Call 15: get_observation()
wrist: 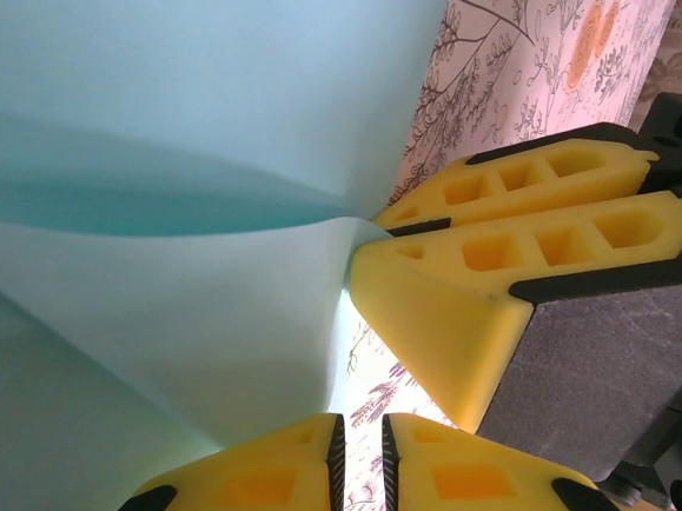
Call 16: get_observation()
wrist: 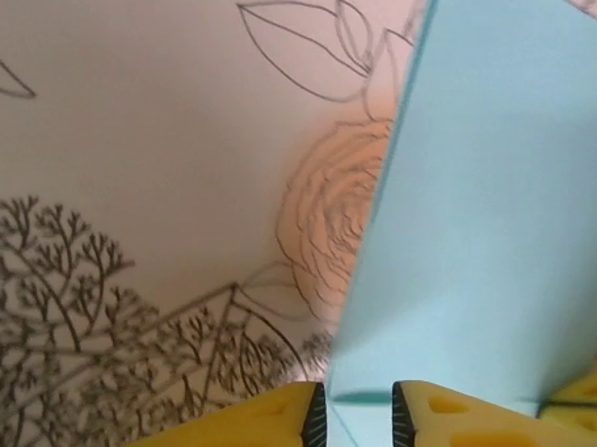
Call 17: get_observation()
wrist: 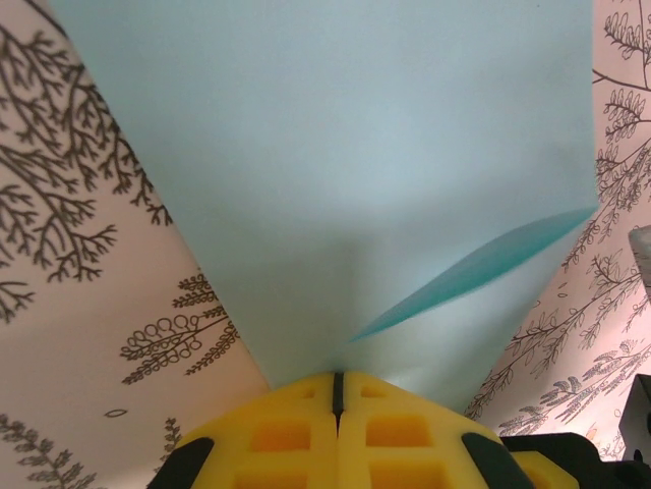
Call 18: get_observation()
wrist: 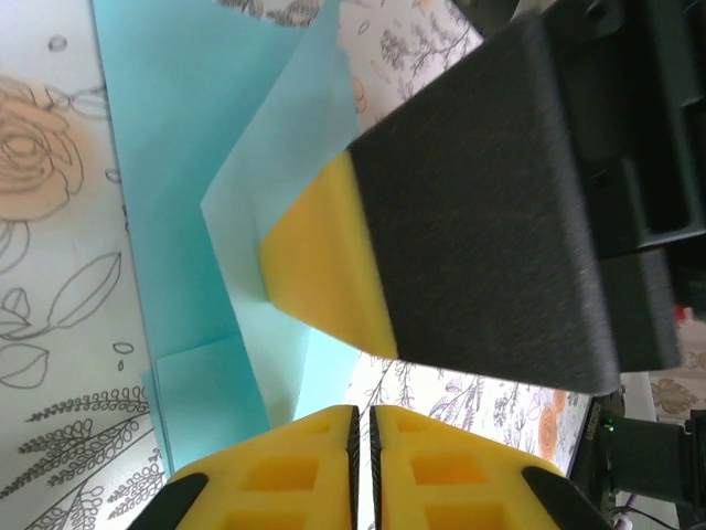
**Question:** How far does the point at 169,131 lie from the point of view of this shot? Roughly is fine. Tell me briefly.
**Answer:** Somewhere near 4 in.

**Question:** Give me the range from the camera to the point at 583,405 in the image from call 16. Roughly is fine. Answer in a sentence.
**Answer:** The depth is 5 in.

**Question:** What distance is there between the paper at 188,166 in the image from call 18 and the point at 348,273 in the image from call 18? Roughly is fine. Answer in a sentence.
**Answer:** I'd say 3 in.

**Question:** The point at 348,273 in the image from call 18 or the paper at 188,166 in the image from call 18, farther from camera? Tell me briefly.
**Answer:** Farther: the paper at 188,166 in the image from call 18

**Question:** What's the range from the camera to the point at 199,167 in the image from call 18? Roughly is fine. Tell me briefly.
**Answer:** About 5 in from the camera.

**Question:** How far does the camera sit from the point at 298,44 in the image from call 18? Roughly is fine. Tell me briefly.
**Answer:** Approximately 6 in.

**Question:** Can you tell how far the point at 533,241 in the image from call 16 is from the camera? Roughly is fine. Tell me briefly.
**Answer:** Approximately 5 in.

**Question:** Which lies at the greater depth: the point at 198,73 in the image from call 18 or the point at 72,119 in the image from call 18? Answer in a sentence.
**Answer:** The point at 198,73 in the image from call 18 is farther.

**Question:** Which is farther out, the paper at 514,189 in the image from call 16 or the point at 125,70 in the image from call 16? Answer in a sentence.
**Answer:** It would be the paper at 514,189 in the image from call 16.

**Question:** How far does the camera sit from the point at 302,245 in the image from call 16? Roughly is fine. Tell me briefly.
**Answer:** 4 in.

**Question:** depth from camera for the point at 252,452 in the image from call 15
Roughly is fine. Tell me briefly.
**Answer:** Maybe 3 in.

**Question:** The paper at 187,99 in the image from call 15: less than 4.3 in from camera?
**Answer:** Yes.

